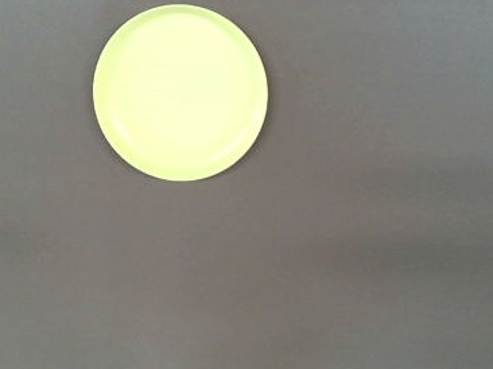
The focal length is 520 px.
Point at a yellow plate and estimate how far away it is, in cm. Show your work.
Pixel: (178, 76)
Edge pixels: (180, 4), (180, 179)
Span in the image = 179 - 4 = 175 px
Physical span ≈ 18.5 cm
Distance from the camera = focal length · physical span / span in the image = 520 · 18.5 / 175 = 55.0 cm
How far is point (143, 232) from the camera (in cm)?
61.7
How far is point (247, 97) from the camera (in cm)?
56.4
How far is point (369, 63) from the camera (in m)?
0.56
